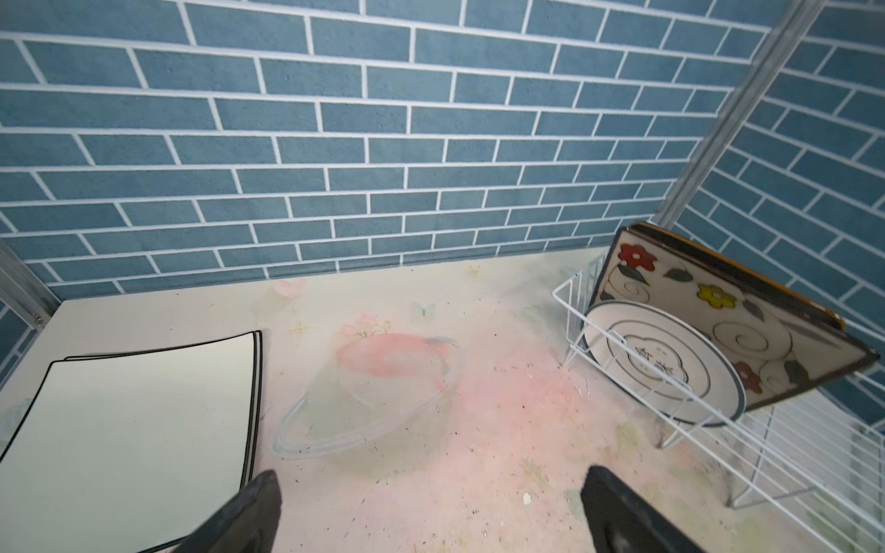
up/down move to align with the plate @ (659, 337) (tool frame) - down by 106mm
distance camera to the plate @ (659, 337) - 358mm
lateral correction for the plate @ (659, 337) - right
